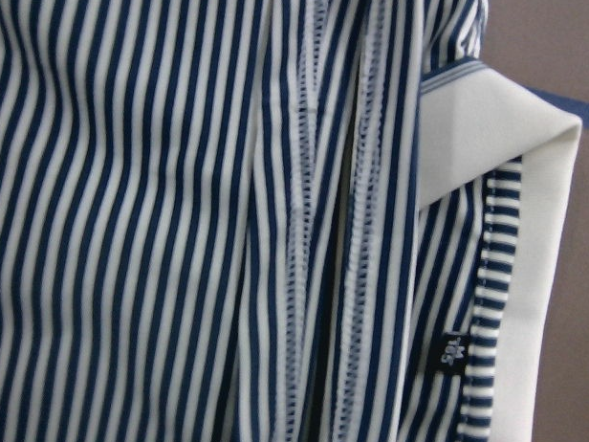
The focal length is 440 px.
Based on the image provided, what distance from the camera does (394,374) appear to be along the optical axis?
14.4 cm

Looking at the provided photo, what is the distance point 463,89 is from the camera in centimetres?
15.0

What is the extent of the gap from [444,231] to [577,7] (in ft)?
0.342

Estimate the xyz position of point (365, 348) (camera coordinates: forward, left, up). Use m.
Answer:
(0.144, -0.023, -0.041)

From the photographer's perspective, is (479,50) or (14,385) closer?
(14,385)

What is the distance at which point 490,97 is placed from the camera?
0.149 metres

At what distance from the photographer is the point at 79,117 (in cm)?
13.9

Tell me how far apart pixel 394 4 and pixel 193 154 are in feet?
0.273

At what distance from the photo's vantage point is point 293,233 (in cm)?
14.3

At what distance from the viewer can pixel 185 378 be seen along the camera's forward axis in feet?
0.467

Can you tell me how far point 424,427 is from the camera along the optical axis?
0.155 meters

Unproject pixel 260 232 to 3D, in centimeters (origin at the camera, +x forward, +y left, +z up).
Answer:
(14.3, 1.1, -0.4)

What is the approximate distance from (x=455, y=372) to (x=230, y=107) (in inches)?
4.68

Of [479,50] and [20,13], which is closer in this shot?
[20,13]

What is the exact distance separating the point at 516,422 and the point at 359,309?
0.241 feet

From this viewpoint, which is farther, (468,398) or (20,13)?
(468,398)

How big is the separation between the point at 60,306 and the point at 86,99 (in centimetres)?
6.5

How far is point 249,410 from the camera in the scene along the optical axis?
0.140 metres

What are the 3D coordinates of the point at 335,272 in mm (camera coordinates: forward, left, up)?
(148, -14, -17)

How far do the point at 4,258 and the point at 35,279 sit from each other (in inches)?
0.45

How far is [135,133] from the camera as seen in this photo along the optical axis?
0.140 meters
